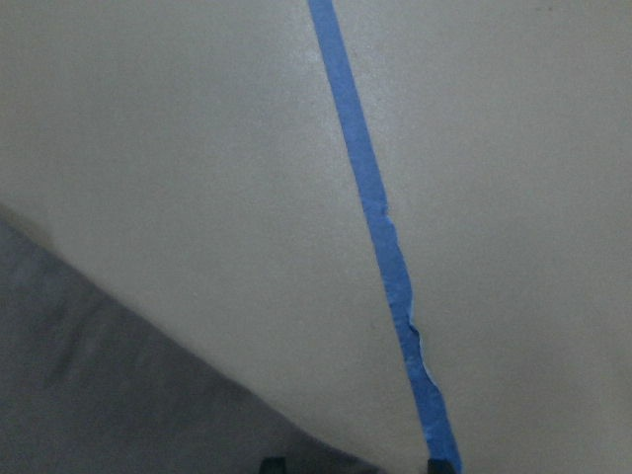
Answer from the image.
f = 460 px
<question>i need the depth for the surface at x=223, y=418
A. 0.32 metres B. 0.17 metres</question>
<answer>B. 0.17 metres</answer>
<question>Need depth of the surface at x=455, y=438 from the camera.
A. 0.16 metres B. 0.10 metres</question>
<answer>A. 0.16 metres</answer>
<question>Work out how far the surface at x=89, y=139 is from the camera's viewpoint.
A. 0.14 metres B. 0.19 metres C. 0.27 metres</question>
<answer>B. 0.19 metres</answer>
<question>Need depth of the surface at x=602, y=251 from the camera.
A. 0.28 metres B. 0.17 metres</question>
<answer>B. 0.17 metres</answer>
